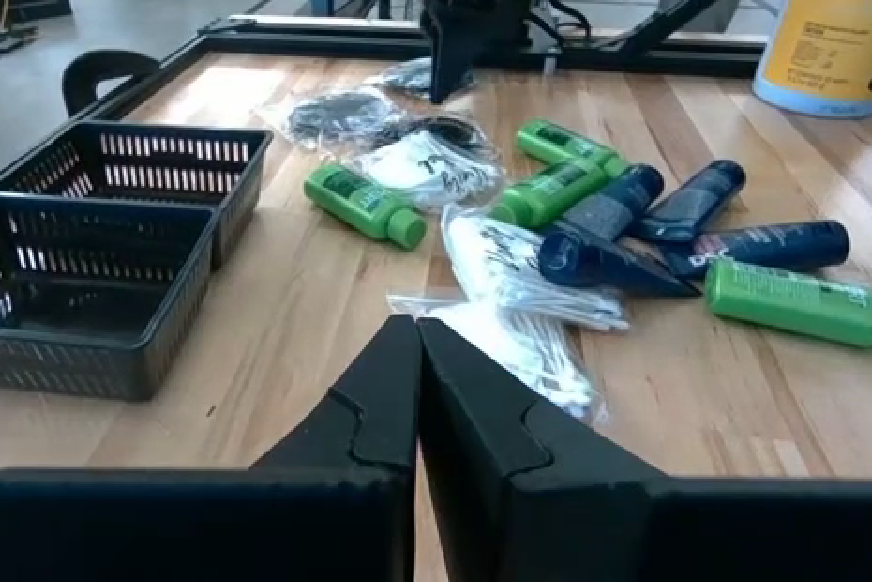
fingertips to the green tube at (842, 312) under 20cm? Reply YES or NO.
NO
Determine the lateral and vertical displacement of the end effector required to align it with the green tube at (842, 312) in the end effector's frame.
right: 25.0cm / down: 8.7cm
